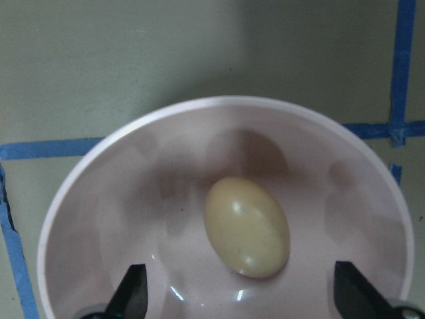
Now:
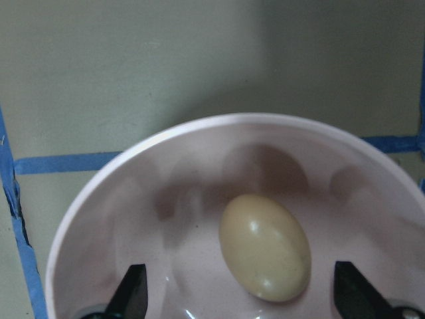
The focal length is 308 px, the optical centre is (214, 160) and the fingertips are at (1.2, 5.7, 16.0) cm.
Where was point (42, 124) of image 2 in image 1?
[27, 109]
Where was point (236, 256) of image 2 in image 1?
[220, 235]
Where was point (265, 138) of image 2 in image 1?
[248, 122]
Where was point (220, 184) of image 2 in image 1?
[205, 169]
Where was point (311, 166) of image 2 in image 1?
[291, 151]
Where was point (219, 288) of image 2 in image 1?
[203, 268]
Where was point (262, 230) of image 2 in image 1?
[244, 210]
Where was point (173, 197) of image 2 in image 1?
[160, 182]
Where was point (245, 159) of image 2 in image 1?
[229, 143]
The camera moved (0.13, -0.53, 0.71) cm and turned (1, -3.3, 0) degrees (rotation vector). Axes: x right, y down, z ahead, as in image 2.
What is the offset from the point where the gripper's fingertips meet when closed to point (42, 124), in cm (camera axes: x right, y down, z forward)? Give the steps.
Same point in image 1: (27, 109)
Lens distortion: small
Corrected for the turn = (27, 109) rotated by (-1, 3.3, 0) degrees = (51, 116)
Parallax in x = 51 - 42 = 9 px, too small to triangulate
Depth by eye ≈ 16.9 cm
Right of the camera = (x - centre x) · depth / focal length = (42 - 214) · 16.9 / 308 = -9.4 cm
Down from the camera = (y - centre y) · depth / focal length = (124 - 160) · 16.9 / 308 = -2.0 cm
Offset = (right, down, depth) - fingertips = (-9.4, -2.0, 16.9) - (1.2, 5.7, 16.0) = (-10.6, -7.7, 0.9) cm
Between the fingers? no
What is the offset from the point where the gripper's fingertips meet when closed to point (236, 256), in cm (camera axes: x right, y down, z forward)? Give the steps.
Same point in image 1: (220, 235)
Lens distortion: small
Corrected for the turn = (220, 235) rotated by (-1, 3.3, 0) degrees = (238, 241)
Parallax in y = 241 - 256 = -15 px
Pixels from centre = 241 - 160 = 81 px
Depth = (focal length · move down - pixels from centre · move ahead) / parallax = (308 · (-0.53) - 81 · 0.71) / (-15) = (-163.24 - 57.51) / (-15) = -220.75 / (-15) = 14.7 cm
Right of the camera = (x - centre x) · depth / focal length = (236 - 214) · 14.7 / 308 = 1.0 cm
Down from the camera = (y - centre y) · depth / focal length = (256 - 160) · 14.7 / 308 = 4.6 cm
Offset = (right, down, depth) - fingertips = (1.0, 4.6, 14.7) - (1.2, 5.7, 16.0) = (-0.2, -1.1, -1.3) cm
Between the fingers? maybe
